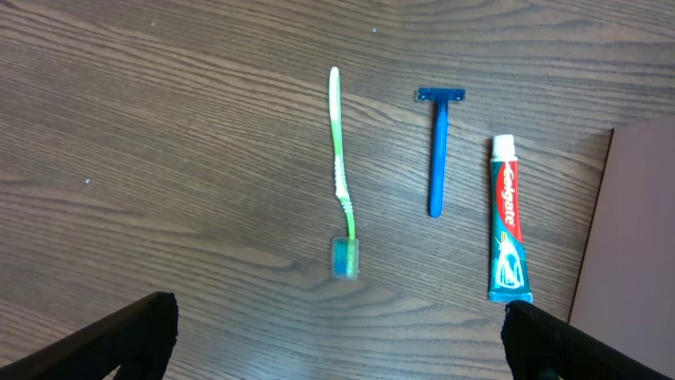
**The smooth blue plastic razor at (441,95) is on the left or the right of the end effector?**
right

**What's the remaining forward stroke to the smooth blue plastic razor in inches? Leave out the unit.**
9.2

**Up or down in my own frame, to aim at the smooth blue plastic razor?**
up

